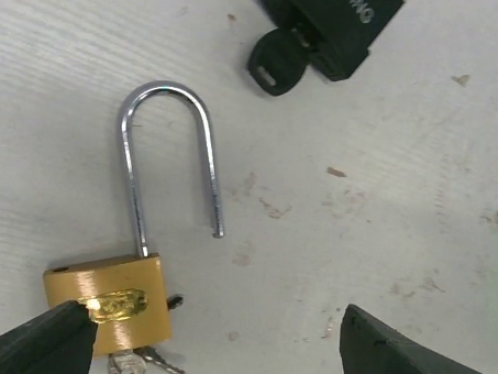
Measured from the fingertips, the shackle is 126 millimetres away.
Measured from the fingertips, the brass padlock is 97 millimetres away.
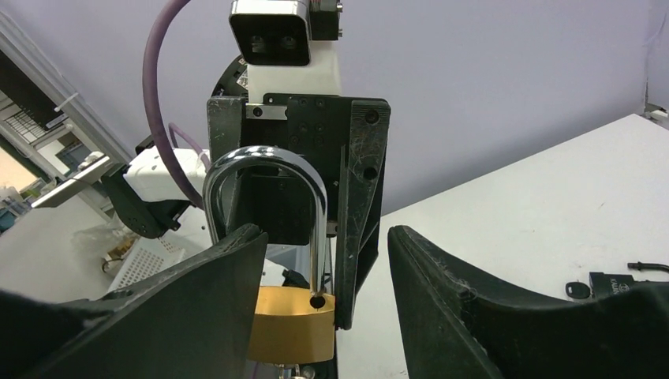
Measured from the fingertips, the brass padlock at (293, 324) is 44 millimetres away.
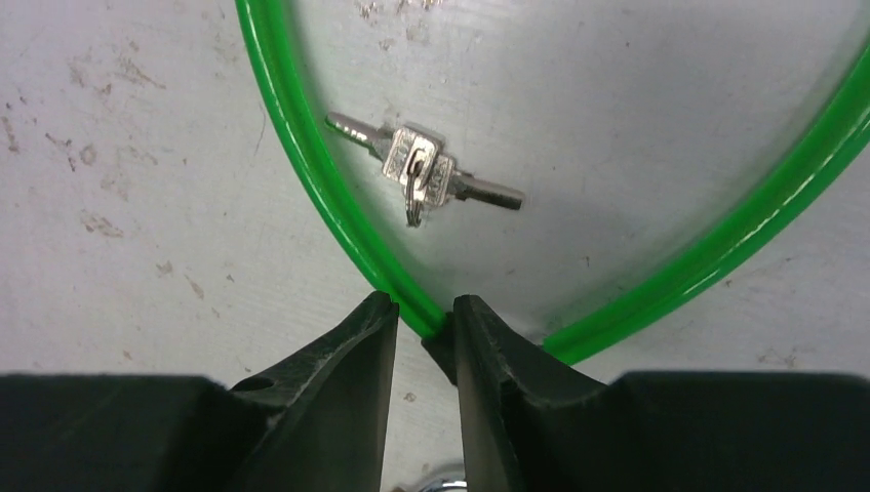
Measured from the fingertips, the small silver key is 51 millimetres away.
